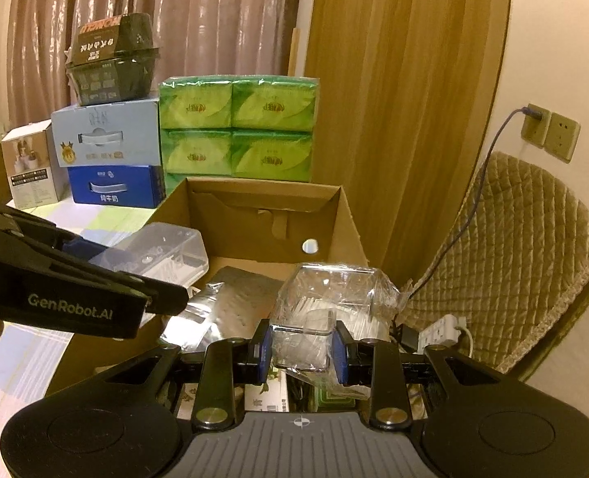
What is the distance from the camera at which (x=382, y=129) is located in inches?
27.44

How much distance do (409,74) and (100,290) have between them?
750mm

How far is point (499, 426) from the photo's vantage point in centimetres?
4.4

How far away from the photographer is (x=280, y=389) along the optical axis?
0.261 meters

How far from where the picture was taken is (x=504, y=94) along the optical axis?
0.596 m

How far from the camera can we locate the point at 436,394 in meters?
0.066

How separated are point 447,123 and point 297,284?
725 millimetres

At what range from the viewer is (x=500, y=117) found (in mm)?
629

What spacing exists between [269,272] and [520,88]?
0.733 metres

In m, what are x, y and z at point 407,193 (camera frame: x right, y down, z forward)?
(0.308, -0.126, 0.794)

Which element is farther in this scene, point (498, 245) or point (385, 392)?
point (498, 245)

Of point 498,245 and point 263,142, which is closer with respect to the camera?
point 263,142

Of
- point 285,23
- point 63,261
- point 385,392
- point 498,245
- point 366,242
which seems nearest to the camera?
point 385,392

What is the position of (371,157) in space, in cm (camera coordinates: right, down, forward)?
(19.2, -20.6, 73.8)

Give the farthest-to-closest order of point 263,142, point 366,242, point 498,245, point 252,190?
point 366,242 → point 498,245 → point 263,142 → point 252,190

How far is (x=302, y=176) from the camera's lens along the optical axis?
0.506 meters

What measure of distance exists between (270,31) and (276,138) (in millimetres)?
1073

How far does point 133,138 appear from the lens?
496 millimetres

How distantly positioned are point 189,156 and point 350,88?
396 millimetres

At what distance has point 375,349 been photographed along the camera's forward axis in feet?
0.288

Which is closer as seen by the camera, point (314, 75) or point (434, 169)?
point (314, 75)

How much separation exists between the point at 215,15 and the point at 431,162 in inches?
47.81

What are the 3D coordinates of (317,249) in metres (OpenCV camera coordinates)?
(0.034, 0.015, 0.452)
